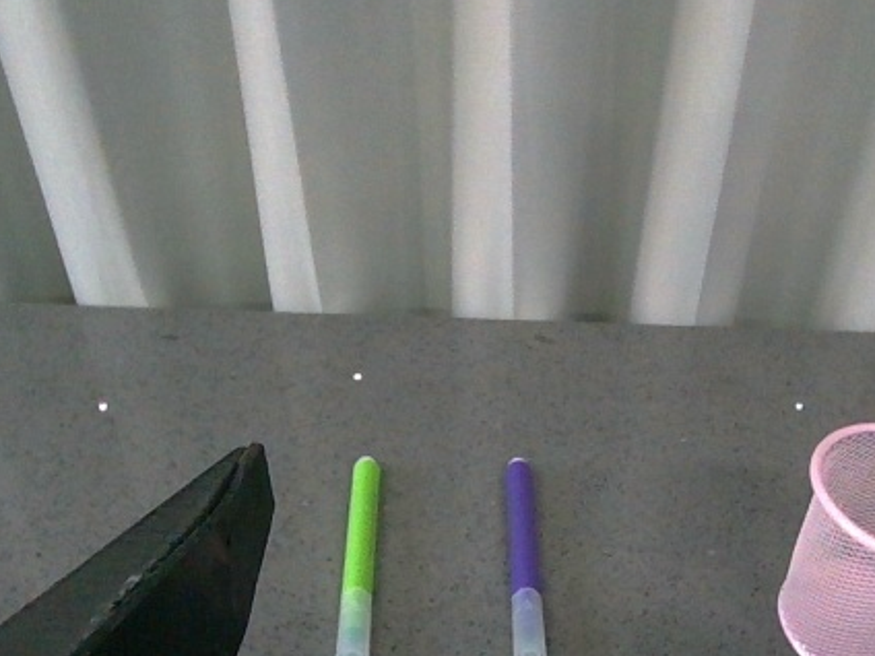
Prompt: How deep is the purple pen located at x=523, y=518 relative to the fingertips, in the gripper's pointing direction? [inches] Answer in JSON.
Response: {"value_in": 10.4}

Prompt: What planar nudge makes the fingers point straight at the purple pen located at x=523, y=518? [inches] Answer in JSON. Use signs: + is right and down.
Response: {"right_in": -0.3, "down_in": 10.4}

